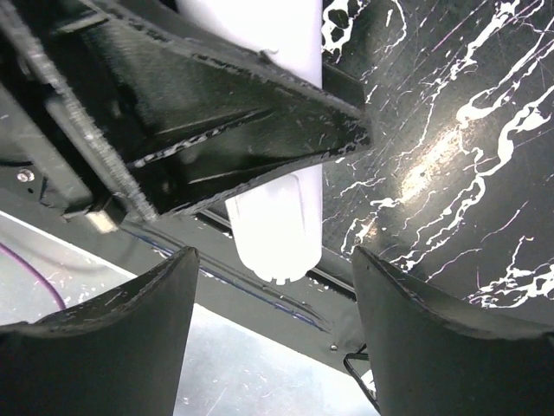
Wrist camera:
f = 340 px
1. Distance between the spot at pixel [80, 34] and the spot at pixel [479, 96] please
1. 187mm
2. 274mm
2.
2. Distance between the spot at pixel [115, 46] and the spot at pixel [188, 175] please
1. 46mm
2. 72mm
1.
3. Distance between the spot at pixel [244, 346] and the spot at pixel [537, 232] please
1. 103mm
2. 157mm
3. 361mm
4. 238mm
3.
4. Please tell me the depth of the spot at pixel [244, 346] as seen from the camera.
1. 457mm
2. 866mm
1.
